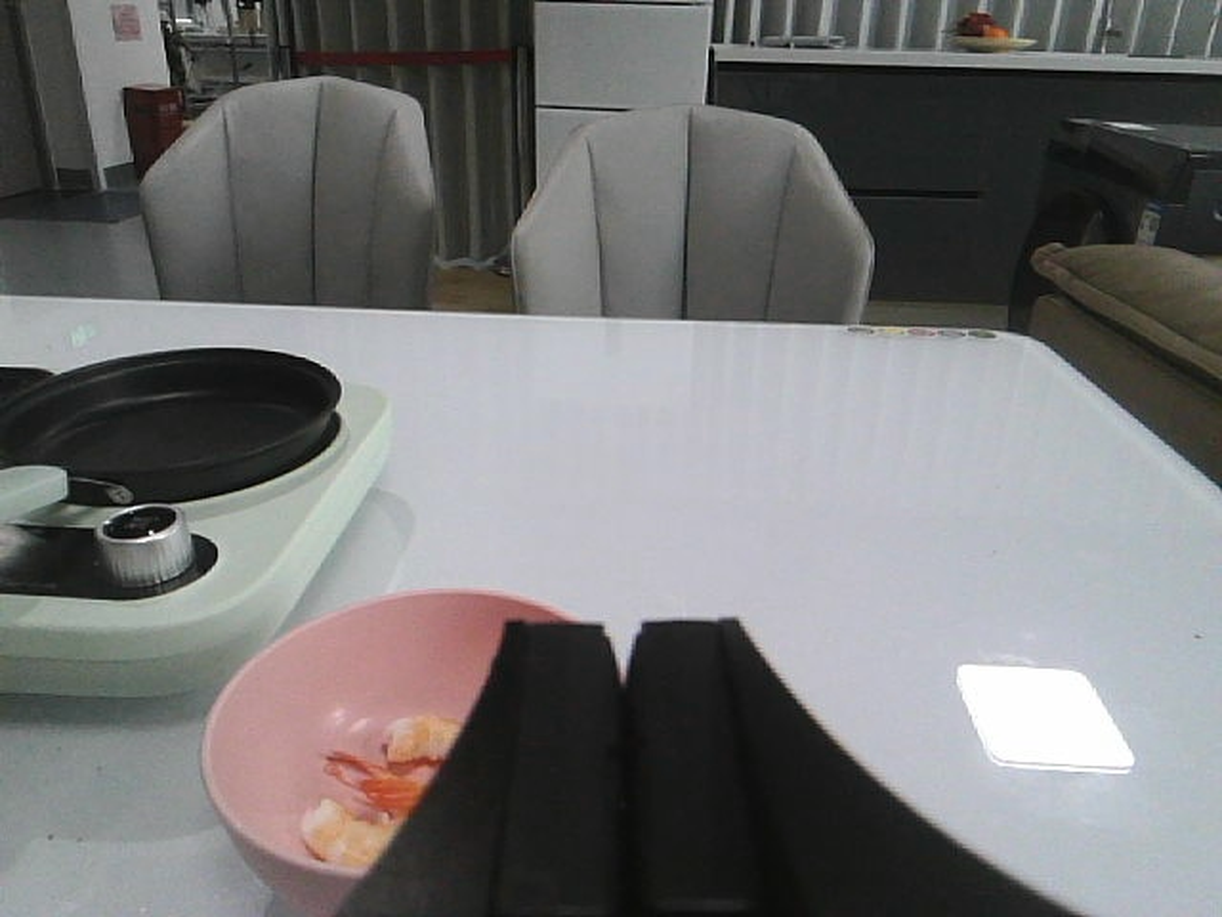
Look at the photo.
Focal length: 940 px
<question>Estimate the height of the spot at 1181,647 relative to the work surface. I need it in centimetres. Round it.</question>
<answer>0</answer>
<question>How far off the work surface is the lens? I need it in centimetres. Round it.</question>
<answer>26</answer>
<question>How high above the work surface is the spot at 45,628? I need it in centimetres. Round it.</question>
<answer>6</answer>
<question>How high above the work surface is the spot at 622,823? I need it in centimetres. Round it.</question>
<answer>20</answer>
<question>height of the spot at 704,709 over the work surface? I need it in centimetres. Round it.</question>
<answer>20</answer>
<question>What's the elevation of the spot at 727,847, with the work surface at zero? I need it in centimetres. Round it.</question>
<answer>20</answer>
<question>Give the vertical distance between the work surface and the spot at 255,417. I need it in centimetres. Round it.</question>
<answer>6</answer>
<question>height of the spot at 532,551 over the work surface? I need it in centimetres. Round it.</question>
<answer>0</answer>
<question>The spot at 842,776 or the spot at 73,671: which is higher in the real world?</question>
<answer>spot at 842,776</answer>
